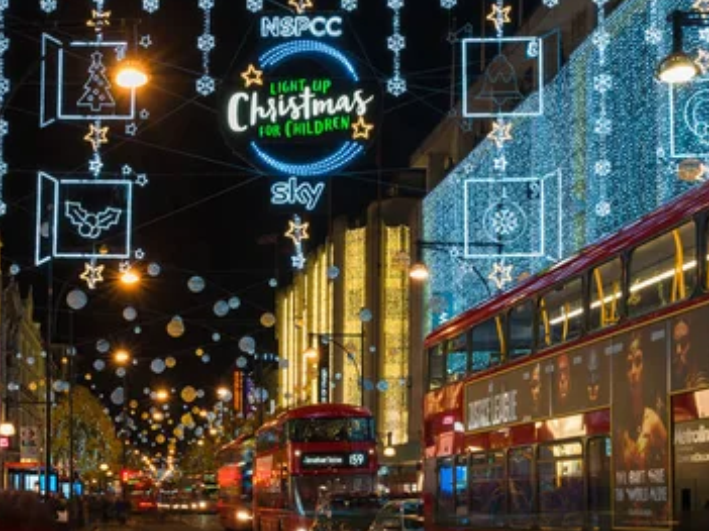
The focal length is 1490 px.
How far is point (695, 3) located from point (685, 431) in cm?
1874

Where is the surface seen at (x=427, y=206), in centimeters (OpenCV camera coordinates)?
(313, -252, 6403)

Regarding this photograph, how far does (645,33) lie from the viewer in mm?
33710

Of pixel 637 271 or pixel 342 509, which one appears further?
pixel 342 509

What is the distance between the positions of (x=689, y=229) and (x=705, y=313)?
36.4 inches

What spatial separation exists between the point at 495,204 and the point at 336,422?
7.94 m

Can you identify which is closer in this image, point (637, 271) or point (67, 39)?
point (637, 271)

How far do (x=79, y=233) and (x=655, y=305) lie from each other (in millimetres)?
13181

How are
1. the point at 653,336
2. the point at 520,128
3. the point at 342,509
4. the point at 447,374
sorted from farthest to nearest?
the point at 520,128 > the point at 342,509 > the point at 447,374 > the point at 653,336

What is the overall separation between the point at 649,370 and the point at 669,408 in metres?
0.64

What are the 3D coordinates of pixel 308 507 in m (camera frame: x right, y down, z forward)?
(-1.26, 6.55, 40.17)

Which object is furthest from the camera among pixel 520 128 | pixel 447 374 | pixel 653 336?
pixel 520 128

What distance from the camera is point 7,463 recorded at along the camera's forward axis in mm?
76390

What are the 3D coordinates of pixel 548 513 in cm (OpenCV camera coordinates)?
(225, 289, 1728)

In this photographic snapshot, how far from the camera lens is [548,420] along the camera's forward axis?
56.3 feet

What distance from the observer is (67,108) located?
22306mm

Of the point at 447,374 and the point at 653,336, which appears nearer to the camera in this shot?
the point at 653,336

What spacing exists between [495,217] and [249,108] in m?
21.4

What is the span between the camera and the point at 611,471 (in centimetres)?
1511

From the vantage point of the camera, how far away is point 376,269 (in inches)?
3081

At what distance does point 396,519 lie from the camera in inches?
1047

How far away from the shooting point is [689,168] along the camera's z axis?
78.7 ft

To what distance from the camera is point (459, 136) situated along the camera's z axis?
62082mm
